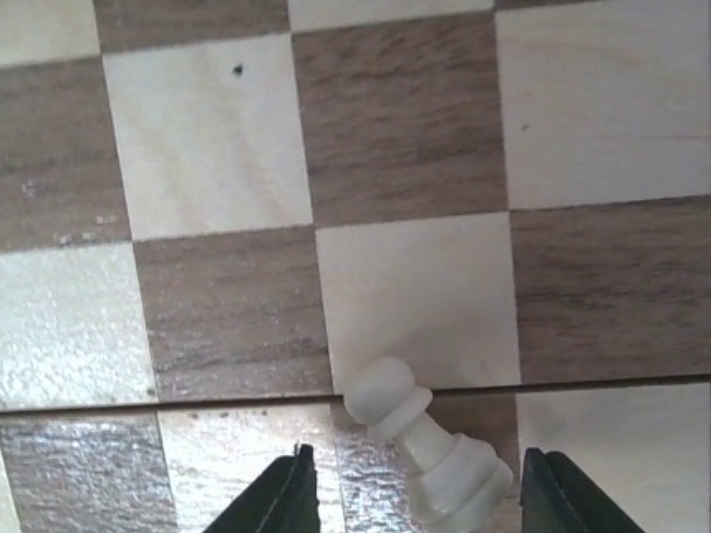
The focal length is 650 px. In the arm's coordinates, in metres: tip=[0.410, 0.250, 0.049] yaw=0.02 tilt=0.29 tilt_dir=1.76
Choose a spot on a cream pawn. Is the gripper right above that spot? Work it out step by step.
Cream pawn: pixel (430, 449)
Spot straight below the gripper: (420, 480)
Error right in the image ≈ 0.001 m
Error up in the image ≈ 0.004 m
Image right, in the arm's axes = (cos(yaw), sin(yaw)) = (cos(0.02), sin(0.02)) = (1.000, 0.020)
Image up, in the arm's axes = (-sin(yaw), cos(yaw)) = (-0.020, 1.000)
Move = error right * image right + error up * image up = 0.001 * (1.000, 0.020) + 0.004 * (-0.020, 1.000) = (0.001, 0.004) m
Target = tip + move = (0.410, 0.250) + (0.001, 0.004) = (0.411, 0.254) m
Length of the move = sqrt(0.001^2 + 0.004^2) = 0.004 m
Lined up (within 0.02 m)? 0.004 < 0.02, so yes
